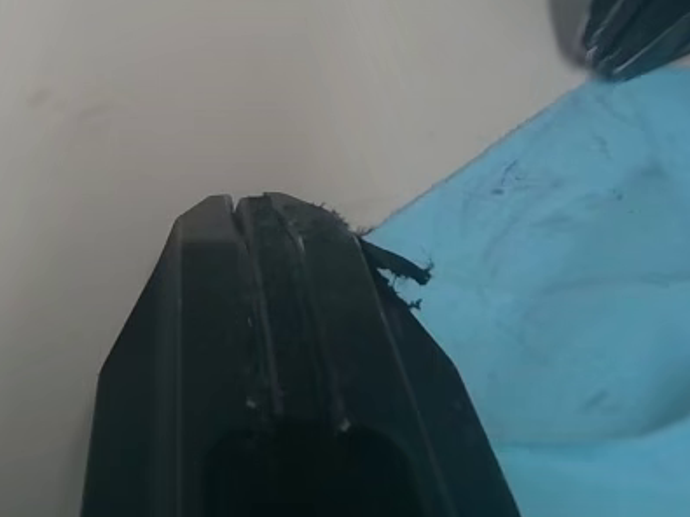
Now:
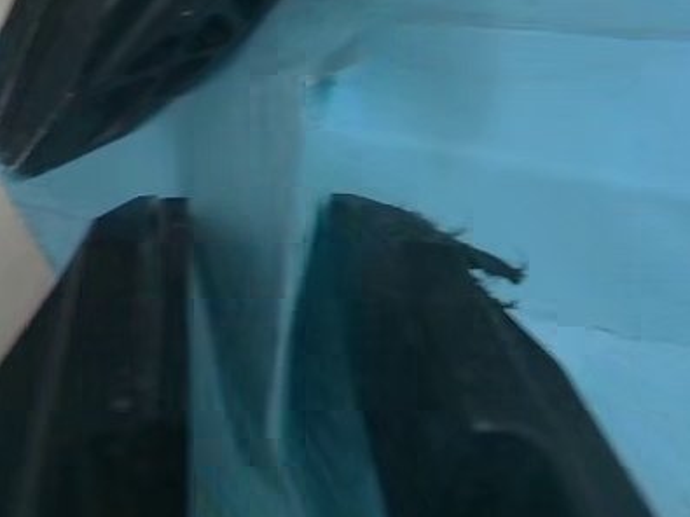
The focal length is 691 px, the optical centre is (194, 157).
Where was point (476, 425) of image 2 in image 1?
on the gripper
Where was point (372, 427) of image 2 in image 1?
on the gripper
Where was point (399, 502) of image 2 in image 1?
on the gripper
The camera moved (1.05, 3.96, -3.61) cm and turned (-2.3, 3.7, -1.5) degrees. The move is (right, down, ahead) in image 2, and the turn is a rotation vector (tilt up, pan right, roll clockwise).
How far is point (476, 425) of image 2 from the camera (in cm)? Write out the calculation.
Same point in image 1: it moves with the camera, so can't triangulate
Estimated depth ≈ 5.8 cm
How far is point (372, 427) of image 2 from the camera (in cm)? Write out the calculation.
Same point in image 1: it moves with the camera, so can't triangulate
Estimated depth ≈ 7.3 cm
